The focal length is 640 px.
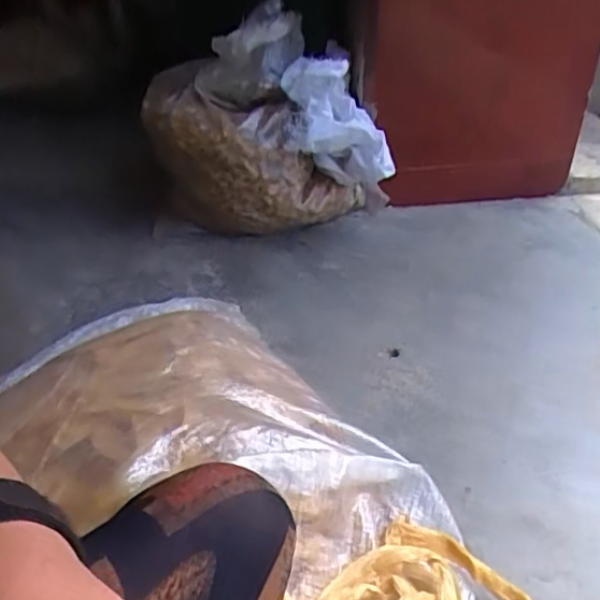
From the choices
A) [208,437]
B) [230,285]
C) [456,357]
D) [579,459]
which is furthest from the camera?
[230,285]

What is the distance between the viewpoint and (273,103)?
132.1 centimetres

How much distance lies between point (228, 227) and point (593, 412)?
830 millimetres

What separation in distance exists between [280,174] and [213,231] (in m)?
0.209

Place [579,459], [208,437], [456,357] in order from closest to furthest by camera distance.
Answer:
1. [208,437]
2. [579,459]
3. [456,357]

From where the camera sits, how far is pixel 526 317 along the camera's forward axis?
1.156 m

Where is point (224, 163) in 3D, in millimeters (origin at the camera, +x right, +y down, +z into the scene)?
(-153, -275, 1314)

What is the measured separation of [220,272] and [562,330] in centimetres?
65.9

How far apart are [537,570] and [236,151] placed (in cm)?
92.5

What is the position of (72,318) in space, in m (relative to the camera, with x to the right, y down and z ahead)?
(-0.415, 0.035, 1.184)

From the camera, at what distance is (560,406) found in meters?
0.978

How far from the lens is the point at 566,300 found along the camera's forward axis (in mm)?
1185

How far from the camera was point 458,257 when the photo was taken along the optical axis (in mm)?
1282

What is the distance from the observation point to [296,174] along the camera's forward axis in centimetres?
134.5

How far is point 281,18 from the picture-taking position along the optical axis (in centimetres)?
130.4

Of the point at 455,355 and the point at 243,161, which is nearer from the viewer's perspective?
the point at 455,355

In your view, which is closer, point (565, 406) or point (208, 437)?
point (208, 437)

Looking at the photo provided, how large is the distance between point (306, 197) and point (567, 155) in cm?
74.6

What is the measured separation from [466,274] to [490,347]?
190 millimetres

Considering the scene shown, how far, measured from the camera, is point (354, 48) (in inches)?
50.52

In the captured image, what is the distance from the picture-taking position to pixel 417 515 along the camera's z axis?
0.753 m

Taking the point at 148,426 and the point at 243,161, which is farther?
the point at 243,161

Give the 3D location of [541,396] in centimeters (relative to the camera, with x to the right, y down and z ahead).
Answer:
(38.2, 15.2, 100.4)
